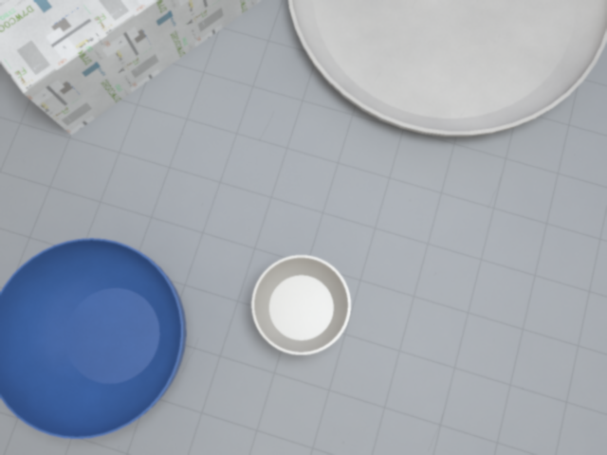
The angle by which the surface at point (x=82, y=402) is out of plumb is 42°.
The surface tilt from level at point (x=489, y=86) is 0°.
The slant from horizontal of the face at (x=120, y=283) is 38°.
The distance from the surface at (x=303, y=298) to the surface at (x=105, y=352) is 12.0 centimetres.
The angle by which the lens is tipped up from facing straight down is 11°.
